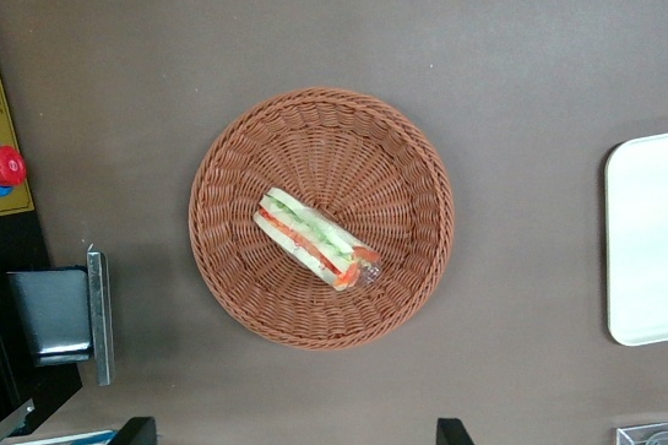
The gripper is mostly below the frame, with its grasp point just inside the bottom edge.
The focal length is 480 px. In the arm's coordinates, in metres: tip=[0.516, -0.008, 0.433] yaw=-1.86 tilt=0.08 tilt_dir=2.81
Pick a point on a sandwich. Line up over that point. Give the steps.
Sandwich: pixel (314, 238)
Spot straight below the gripper: (322, 247)
Offset right in the image ~ -0.009 m
Offset up in the image ~ 0.008 m
Image right, in the arm's axes = (cos(yaw), sin(yaw)) = (cos(-1.86), sin(-1.86)) = (-0.285, -0.958)
Image up, in the arm's axes = (-sin(yaw), cos(yaw)) = (0.958, -0.285)
Move = offset right * image right + offset up * image up = -0.009 * (-0.285, -0.958) + 0.008 * (0.958, -0.285) = (0.010, 0.006) m
Target = tip + move = (0.516, -0.008) + (0.010, 0.006) = (0.526, -0.002) m
Distance to move = sqrt(0.010**2 + 0.006**2) = 0.012 m
Lined up before the move (within 0.02 m)? 0.012 < 0.02, so yes
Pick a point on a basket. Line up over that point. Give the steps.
Basket: pixel (234, 157)
Spot straight below the gripper: (322, 247)
Offset right in the image ~ -0.097 m
Offset up in the image ~ 0.089 m
Image right, in the arm's axes = (cos(yaw), sin(yaw)) = (cos(-1.86), sin(-1.86)) = (-0.285, -0.958)
Image up, in the arm's axes = (-sin(yaw), cos(yaw)) = (0.958, -0.285)
Move = offset right * image right + offset up * image up = -0.097 * (-0.285, -0.958) + 0.089 * (0.958, -0.285) = (0.113, 0.068) m
Target = tip + move = (0.516, -0.008) + (0.113, 0.068) = (0.629, 0.060) m
Distance to move = sqrt(0.113**2 + 0.068**2) = 0.132 m
Lined up before the move (within 0.02 m)? 0.132 >= 0.02, so no
